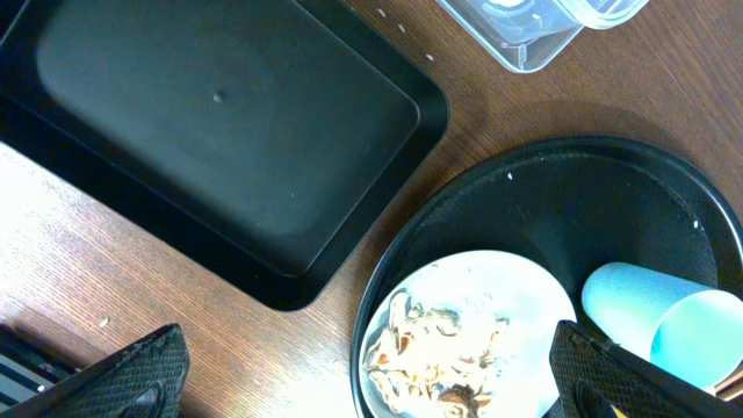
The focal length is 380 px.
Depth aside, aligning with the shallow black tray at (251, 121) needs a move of 9 cm left and 1 cm up.
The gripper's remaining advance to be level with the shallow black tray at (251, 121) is 20 cm.
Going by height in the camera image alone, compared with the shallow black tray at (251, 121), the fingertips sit lower.
